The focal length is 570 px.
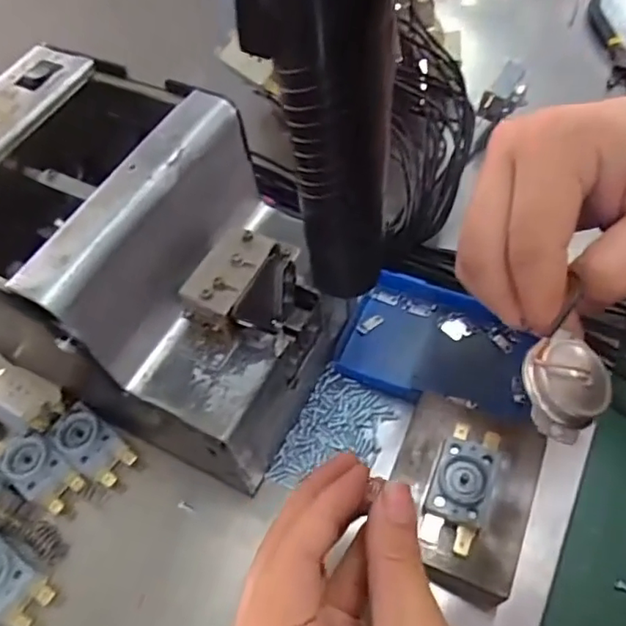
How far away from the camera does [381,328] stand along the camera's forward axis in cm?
34.8

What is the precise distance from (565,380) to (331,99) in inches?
4.42

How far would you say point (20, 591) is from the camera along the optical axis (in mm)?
274

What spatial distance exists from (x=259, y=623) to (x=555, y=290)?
5.89 inches

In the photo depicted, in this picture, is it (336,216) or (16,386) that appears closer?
(336,216)

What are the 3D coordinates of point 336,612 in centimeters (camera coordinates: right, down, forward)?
(0.9, 11.6, 22.2)

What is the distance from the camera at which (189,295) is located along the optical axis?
0.246 m

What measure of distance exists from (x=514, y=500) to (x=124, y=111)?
0.273 metres

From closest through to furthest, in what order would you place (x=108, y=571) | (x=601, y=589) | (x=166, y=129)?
(x=166, y=129) < (x=601, y=589) < (x=108, y=571)

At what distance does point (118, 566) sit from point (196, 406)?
13.2cm

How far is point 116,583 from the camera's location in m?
0.312

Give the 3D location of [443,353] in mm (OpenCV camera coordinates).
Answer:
(76, 24, 333)

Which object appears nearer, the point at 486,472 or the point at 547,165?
the point at 547,165

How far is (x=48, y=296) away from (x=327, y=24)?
13.0 cm

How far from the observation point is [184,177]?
241mm

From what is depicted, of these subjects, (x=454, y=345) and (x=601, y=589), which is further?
(x=454, y=345)

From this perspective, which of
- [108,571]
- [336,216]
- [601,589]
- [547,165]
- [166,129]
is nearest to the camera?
[547,165]

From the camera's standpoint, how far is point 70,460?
12.09 inches

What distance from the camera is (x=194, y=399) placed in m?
0.248

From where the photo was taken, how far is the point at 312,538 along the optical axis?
0.204 metres

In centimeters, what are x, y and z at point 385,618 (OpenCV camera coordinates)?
(2.4, 10.2, 19.2)

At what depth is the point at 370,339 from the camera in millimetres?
346

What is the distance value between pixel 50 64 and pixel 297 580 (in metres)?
0.259
